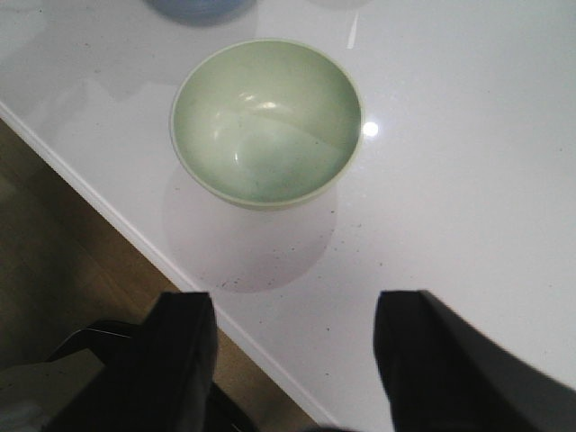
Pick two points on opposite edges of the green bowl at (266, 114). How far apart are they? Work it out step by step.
Actual span ≈ 12.9 cm
Edge pixels: (171, 124), (360, 124)
Span in pixels = 360 - 171 = 189 px
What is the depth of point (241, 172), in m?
0.346
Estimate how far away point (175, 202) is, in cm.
35.2
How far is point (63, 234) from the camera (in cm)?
125.6
